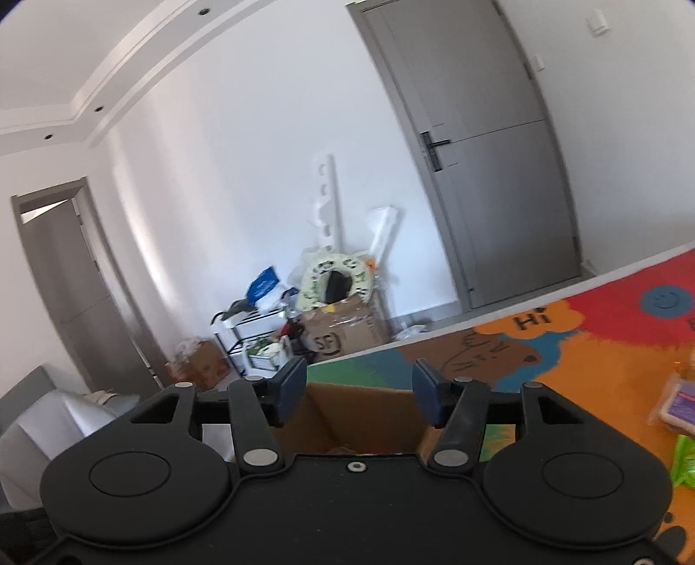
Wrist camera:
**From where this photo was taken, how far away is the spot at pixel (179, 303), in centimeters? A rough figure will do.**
232 cm.

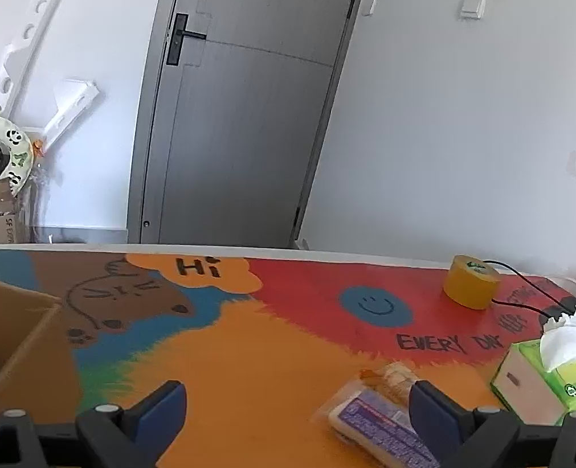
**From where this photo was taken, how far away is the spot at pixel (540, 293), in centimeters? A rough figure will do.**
69 cm.

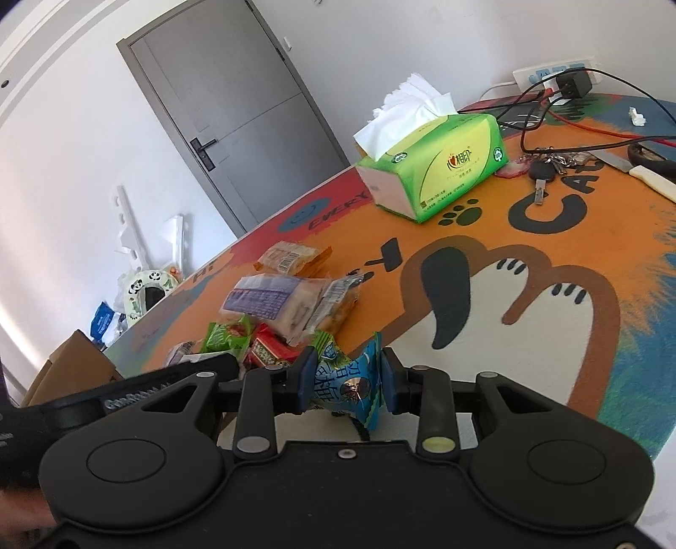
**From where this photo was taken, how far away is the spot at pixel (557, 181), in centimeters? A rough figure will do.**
22 cm.

